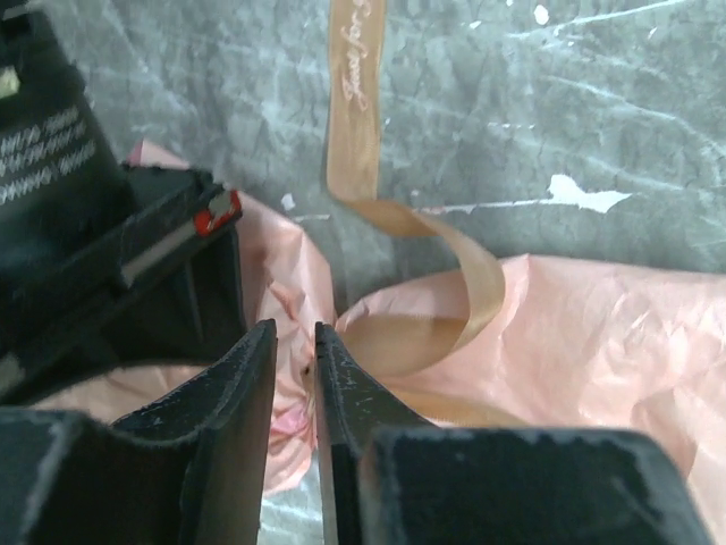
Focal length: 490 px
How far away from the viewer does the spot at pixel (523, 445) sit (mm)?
The spot at pixel (523, 445) sits about 34 millimetres away.
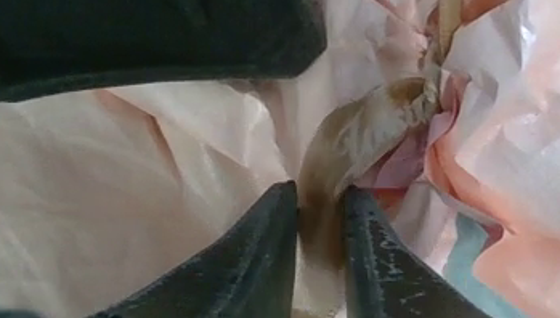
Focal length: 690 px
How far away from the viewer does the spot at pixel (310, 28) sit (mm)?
The spot at pixel (310, 28) sits about 153 millimetres away.
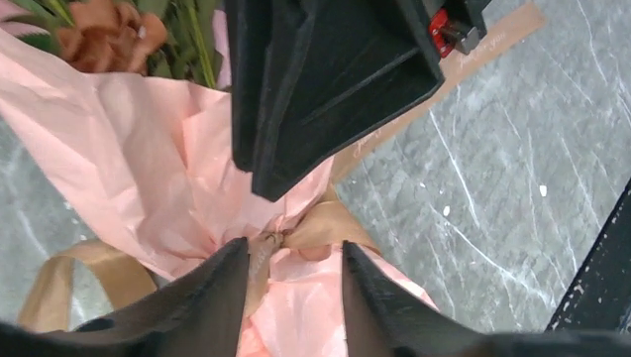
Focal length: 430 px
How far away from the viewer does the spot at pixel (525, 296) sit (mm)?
The spot at pixel (525, 296) sits about 349 millimetres away.
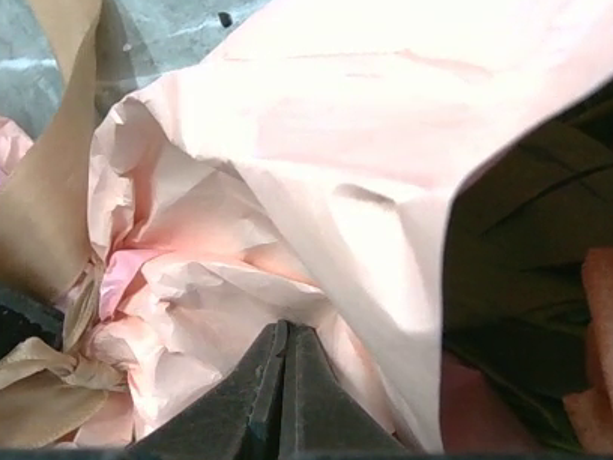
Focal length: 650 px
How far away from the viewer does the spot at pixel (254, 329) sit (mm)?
The spot at pixel (254, 329) sits about 140 millimetres away.
